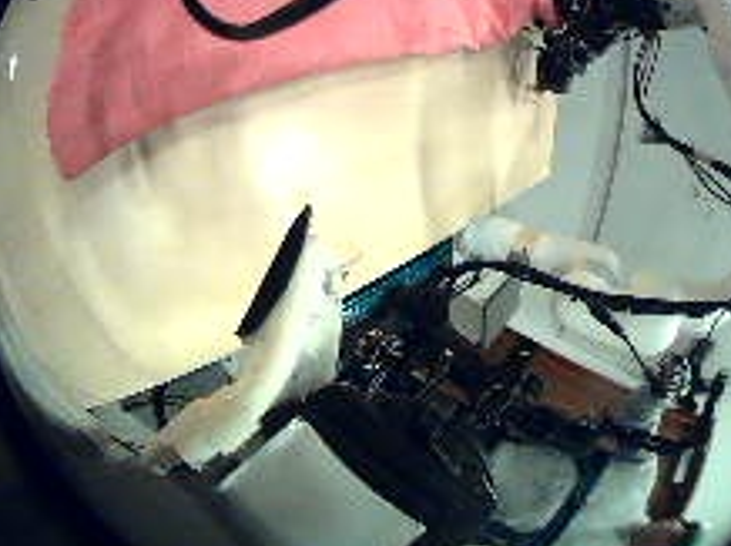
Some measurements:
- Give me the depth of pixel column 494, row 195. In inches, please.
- Approx. 17.8 inches.
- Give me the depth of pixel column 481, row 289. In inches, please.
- Approx. 49.4 inches.
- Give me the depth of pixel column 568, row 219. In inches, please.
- Approx. 38.9 inches.
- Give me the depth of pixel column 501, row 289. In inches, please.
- Approx. 48.6 inches.
